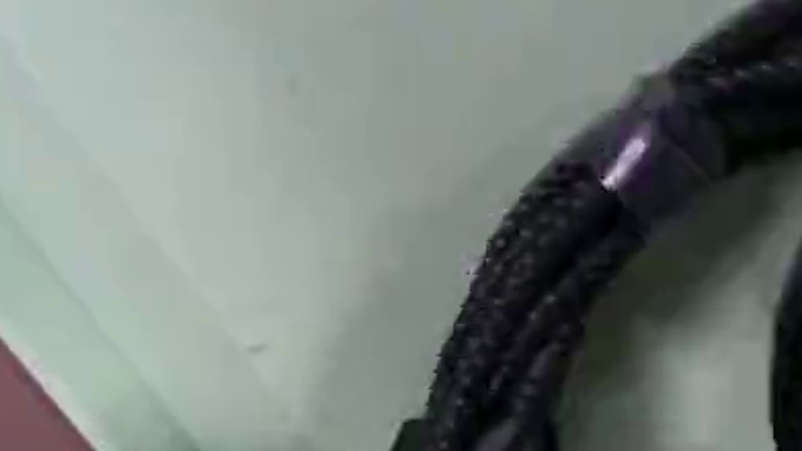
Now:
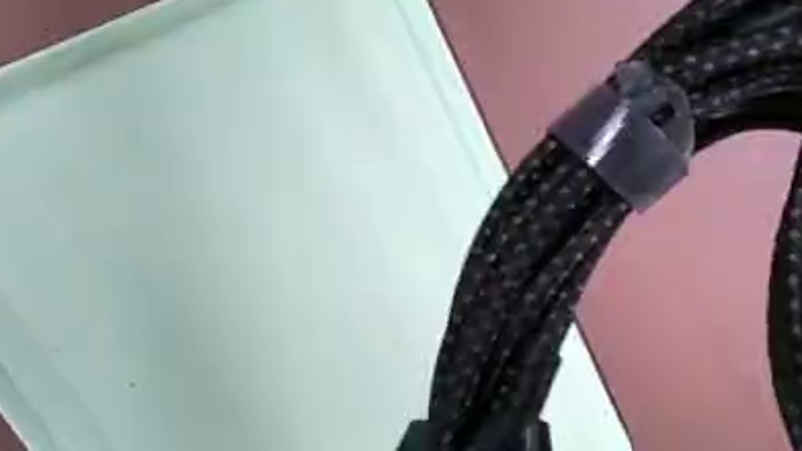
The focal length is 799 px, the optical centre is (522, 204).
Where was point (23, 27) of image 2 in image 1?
out of view
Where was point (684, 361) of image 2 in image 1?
out of view
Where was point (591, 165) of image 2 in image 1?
moved
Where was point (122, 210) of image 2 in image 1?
out of view
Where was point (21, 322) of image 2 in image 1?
[162, 287]
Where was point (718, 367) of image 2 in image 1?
out of view
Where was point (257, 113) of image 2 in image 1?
out of view
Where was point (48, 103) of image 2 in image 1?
out of view
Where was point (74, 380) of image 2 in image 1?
[296, 424]
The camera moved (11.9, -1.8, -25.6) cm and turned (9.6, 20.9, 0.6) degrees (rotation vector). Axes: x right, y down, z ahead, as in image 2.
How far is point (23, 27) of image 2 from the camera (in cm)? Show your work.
Match in image 1: out of view, so can't triangulate
Estimated depth ≈ 34.9 cm
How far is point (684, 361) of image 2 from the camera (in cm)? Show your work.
Match in image 1: out of view, so can't triangulate
Estimated depth ≈ 51.2 cm
